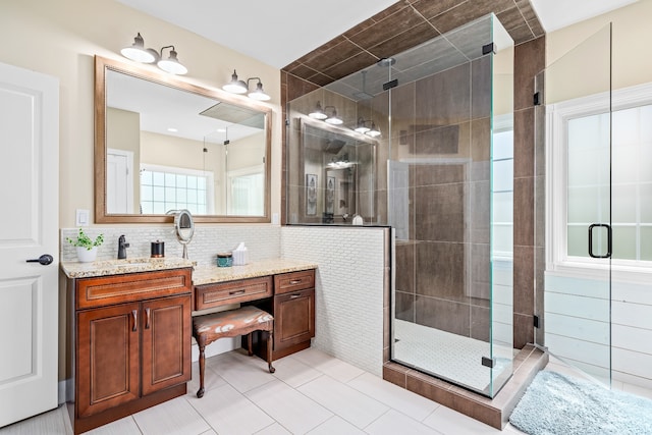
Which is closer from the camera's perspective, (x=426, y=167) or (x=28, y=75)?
(x=28, y=75)

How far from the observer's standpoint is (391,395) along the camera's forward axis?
2.16 meters

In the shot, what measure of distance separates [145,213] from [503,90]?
299 cm

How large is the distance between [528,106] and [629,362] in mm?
2084

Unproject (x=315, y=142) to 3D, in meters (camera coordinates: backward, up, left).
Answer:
(-3.40, 0.81, 0.11)

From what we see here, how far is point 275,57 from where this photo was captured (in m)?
3.11

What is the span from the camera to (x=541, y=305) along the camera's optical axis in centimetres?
266

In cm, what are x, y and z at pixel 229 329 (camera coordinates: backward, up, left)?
(-224, -79, 68)

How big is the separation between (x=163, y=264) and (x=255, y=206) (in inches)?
48.8

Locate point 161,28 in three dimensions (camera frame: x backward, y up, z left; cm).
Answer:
(-252, 150, 130)

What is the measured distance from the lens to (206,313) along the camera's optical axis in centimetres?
276

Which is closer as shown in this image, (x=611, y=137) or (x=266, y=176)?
(x=611, y=137)

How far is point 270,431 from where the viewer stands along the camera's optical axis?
70.8 inches

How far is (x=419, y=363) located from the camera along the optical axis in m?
2.36

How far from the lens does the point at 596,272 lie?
7.43 feet

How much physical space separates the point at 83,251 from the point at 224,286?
36.3 inches

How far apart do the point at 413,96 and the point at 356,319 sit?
2.07 m

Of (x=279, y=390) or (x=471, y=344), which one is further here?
(x=471, y=344)

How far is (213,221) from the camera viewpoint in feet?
9.33

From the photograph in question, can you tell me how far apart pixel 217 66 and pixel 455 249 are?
2.72m

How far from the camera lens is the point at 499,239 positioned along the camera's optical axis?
2.71 m
